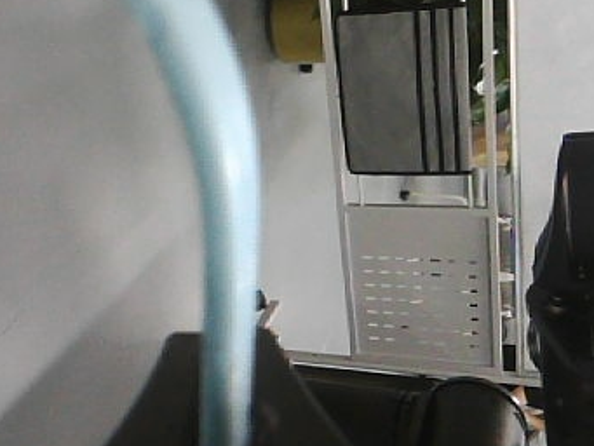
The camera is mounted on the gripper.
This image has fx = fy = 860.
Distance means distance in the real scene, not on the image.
Euclidean distance point x=553, y=429 to point x=94, y=2: 5 feet
point x=51, y=112 depth (from camera): 5 feet
camera depth of point x=403, y=86: 7 feet
range point x=51, y=112 to point x=567, y=89: 4 feet
